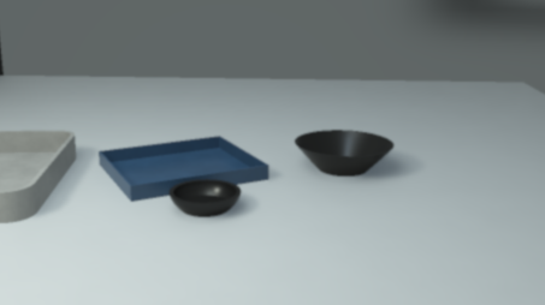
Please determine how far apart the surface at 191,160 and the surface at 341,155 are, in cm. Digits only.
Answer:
18.4
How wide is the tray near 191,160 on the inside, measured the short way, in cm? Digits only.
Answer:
13.4
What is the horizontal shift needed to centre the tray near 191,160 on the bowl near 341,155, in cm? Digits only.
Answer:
19.2
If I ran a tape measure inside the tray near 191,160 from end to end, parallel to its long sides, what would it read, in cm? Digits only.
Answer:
15.7
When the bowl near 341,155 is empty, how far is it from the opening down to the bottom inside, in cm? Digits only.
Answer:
2.8
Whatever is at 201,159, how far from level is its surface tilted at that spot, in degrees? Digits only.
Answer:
0
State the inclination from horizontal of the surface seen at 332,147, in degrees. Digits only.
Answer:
48
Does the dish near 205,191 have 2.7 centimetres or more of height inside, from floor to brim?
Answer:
No.
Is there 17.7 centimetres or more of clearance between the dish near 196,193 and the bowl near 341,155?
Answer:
No.
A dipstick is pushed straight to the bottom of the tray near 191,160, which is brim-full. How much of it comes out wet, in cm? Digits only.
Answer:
1.6
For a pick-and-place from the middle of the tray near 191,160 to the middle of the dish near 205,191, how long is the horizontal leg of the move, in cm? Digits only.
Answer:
11.9
